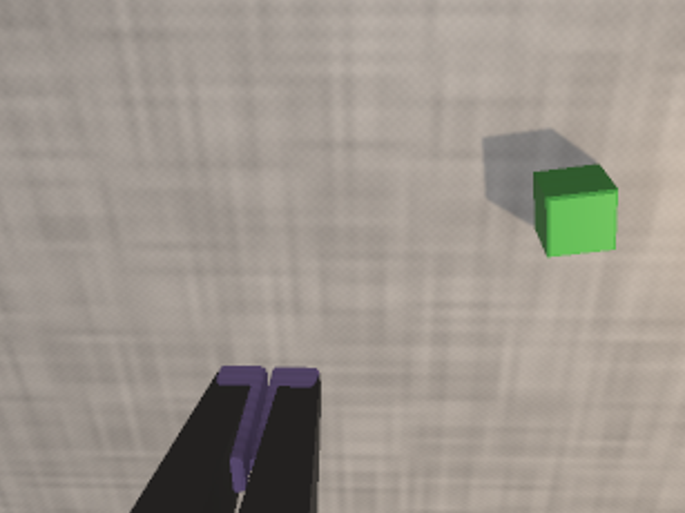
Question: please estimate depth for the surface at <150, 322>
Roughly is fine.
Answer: 211 millimetres

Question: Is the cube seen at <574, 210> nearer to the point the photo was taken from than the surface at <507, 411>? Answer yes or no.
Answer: Yes

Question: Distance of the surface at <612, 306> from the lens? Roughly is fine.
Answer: 198 millimetres

